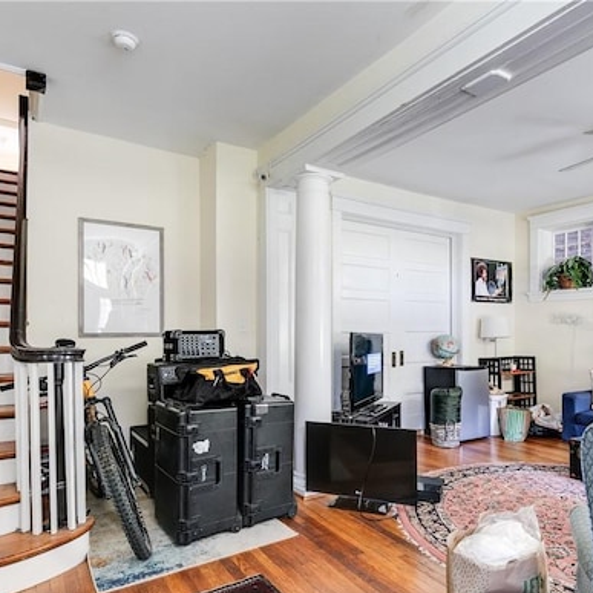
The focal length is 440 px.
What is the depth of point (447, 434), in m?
4.547
